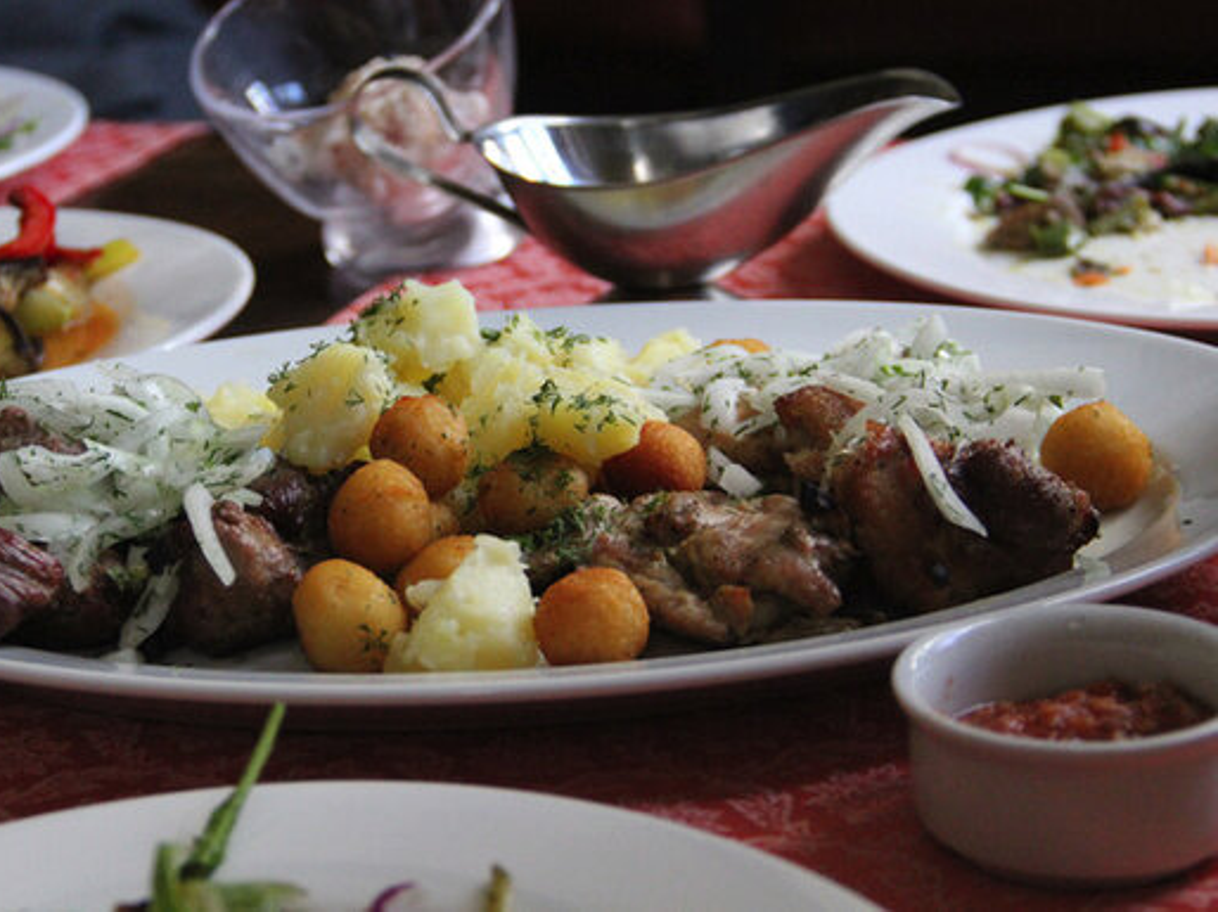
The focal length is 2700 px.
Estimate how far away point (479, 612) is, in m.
0.591
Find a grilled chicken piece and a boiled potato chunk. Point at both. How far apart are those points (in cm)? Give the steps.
Grilled chicken piece: pixel (946, 548), depth ~ 59.9 cm
Boiled potato chunk: pixel (472, 617), depth ~ 59.0 cm
Offset across the image ~ 10.6 cm
Depth offset = 59.9 - 59.0 = 0.9 cm
Straight-line distance = sqrt(offset across the image**2 + depth offset**2) = sqrt(10.6**2 + 0.9**2) = 10.6 cm
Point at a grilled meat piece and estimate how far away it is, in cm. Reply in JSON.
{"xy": [704, 562], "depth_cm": 60.1}
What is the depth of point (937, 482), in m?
0.600
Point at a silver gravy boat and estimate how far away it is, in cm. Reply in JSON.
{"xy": [671, 171], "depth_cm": 85.0}
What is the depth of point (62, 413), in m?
0.653
